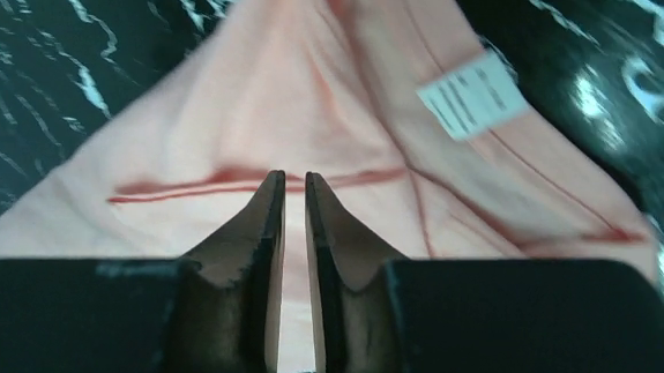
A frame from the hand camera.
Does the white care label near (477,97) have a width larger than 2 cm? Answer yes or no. Yes
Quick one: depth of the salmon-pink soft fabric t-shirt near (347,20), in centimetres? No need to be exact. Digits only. 18
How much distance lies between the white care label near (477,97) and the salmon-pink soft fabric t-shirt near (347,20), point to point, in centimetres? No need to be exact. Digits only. 6
